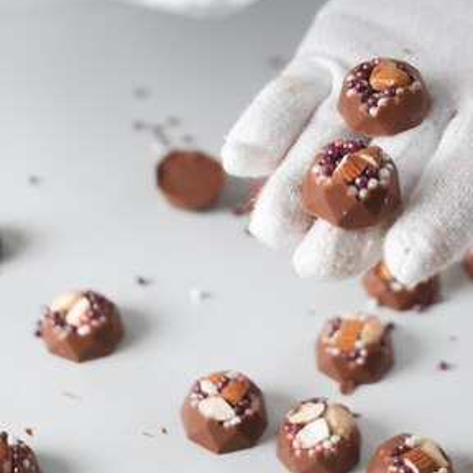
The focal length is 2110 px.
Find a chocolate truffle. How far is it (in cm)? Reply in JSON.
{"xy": [352, 184], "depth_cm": 63.8}
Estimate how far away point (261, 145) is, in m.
0.669
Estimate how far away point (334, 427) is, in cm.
66.6
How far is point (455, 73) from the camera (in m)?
0.701
